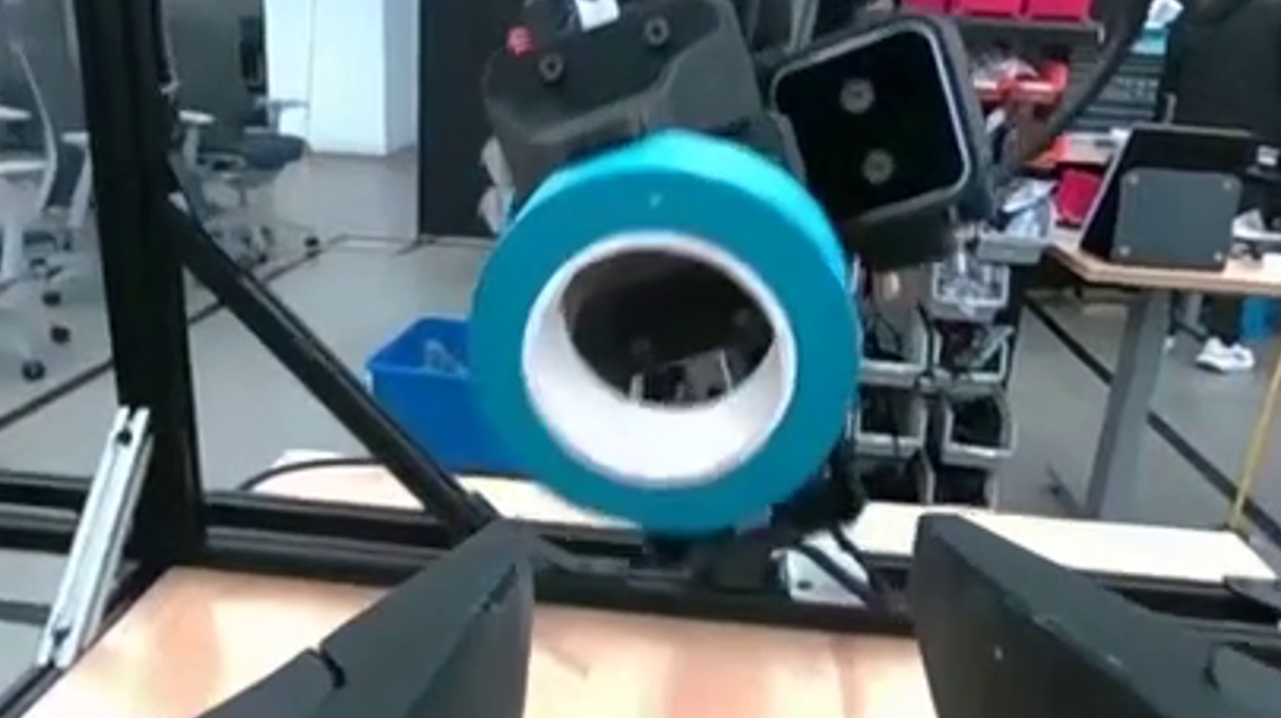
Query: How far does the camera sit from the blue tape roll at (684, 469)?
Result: 171 millimetres
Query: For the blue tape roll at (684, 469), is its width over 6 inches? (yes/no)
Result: no
